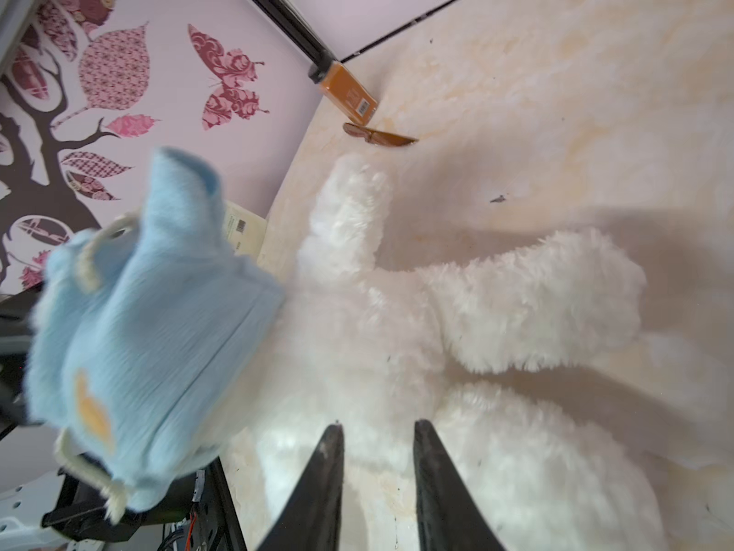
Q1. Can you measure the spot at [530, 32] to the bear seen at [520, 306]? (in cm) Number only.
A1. 31.0

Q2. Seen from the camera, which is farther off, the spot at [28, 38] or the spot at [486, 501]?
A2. spot at [28, 38]

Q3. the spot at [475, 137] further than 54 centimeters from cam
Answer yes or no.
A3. No

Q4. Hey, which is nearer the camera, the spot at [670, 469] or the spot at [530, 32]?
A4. spot at [670, 469]

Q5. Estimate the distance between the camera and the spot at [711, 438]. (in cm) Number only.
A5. 14.3

